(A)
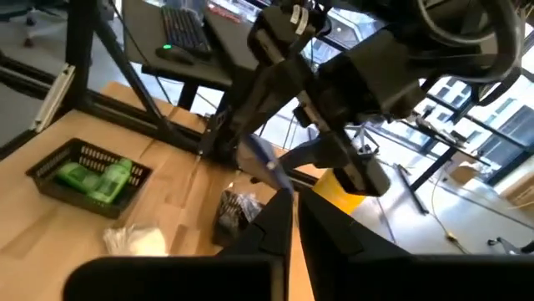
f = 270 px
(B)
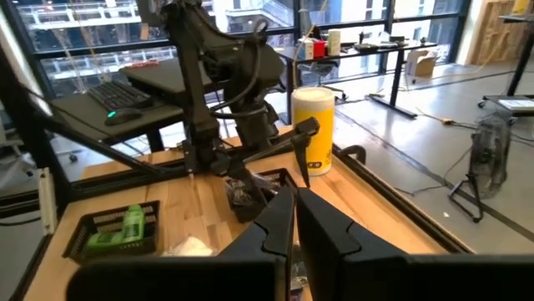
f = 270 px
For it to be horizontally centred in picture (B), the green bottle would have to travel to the right.
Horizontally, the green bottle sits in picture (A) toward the left.
